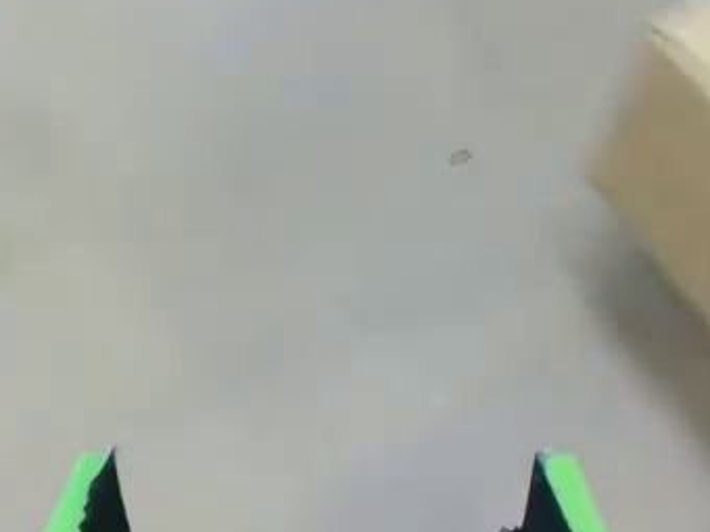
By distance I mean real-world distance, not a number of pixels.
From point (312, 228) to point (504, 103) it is 0.165 metres.
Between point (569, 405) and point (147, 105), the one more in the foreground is point (569, 405).
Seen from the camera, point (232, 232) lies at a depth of 0.468 metres.
